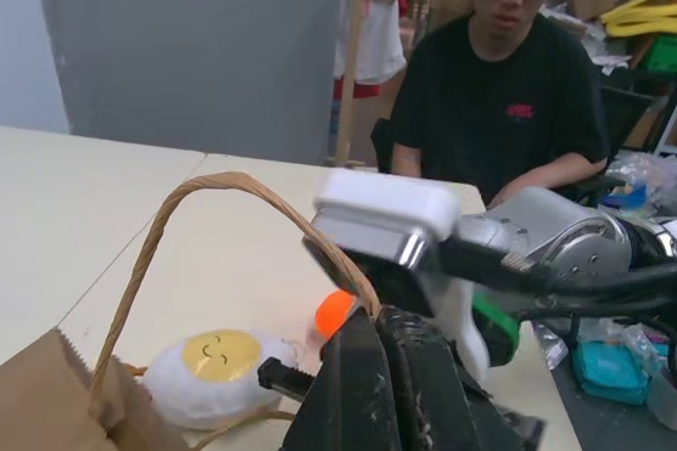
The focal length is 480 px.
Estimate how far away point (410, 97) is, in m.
1.044
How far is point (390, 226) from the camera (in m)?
0.145
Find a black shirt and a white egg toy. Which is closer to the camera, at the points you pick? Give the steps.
Black shirt: at (492, 106), depth ≈ 101.0 cm
White egg toy: at (202, 385), depth ≈ 27.8 cm
Compare the depths: 27.8 < 101.0
Answer: white egg toy
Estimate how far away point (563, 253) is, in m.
0.217
